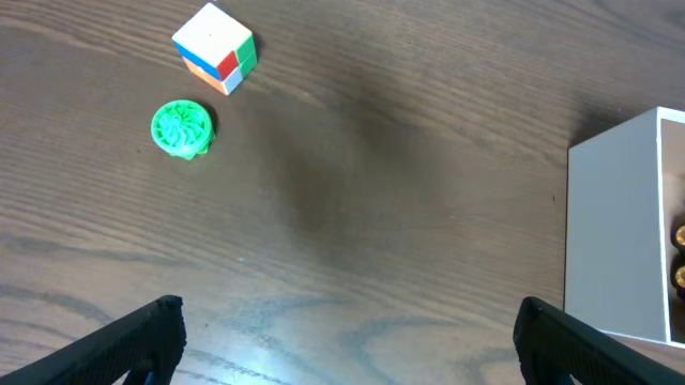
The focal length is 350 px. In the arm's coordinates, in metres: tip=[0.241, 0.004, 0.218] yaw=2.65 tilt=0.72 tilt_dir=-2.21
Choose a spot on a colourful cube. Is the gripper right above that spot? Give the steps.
Colourful cube: pixel (212, 39)
Where the gripper would land: (311, 294)
Gap right in the picture: about -0.096 m
Gap up in the picture: about 0.218 m
Picture right, in the arm's axes = (cos(yaw), sin(yaw)) = (cos(2.65), sin(2.65)) = (-0.882, 0.472)
Picture up, in the arm's axes = (-sin(yaw), cos(yaw)) = (-0.472, -0.882)
Move = gap right * picture right + gap up * picture up = -0.096 * (-0.882, 0.472) + 0.218 * (-0.472, -0.882) = (-0.018, -0.238) m
New position = tip + move = (0.241, 0.004) + (-0.018, -0.238) = (0.223, -0.234) m
Distance to move = sqrt((-0.018)^2 + (-0.238)^2) = 0.239 m
Lined up (within 0.02 m)? 0.239 >= 0.02, so no
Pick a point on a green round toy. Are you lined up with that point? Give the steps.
Green round toy: pixel (182, 129)
Where the gripper would land: (311, 294)
Gap right in the picture: about -0.121 m
Gap up in the picture: about 0.142 m
Picture right, in the arm's axes = (cos(yaw), sin(yaw)) = (cos(2.65), sin(2.65)) = (-0.882, 0.472)
Picture up, in the arm's axes = (-sin(yaw), cos(yaw)) = (-0.472, -0.882)
Move = gap right * picture right + gap up * picture up = -0.121 * (-0.882, 0.472) + 0.142 * (-0.472, -0.882) = (0.040, -0.182) m
New position = tip + move = (0.241, 0.004) + (0.040, -0.182) = (0.281, -0.178) m
Distance to move = sqrt(0.040^2 + (-0.182)^2) = 0.186 m
Lined up (within 0.02 m)? 0.186 >= 0.02, so no
